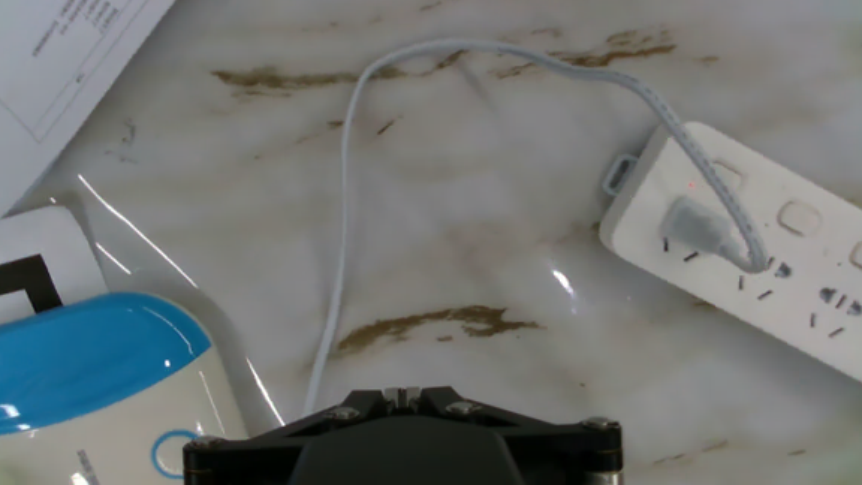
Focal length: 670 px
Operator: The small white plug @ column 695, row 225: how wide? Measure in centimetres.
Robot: Around 1.8 cm
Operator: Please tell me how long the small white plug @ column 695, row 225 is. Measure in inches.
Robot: Around 1.5 in
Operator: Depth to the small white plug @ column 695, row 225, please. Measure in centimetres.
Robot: Around 32.3 cm
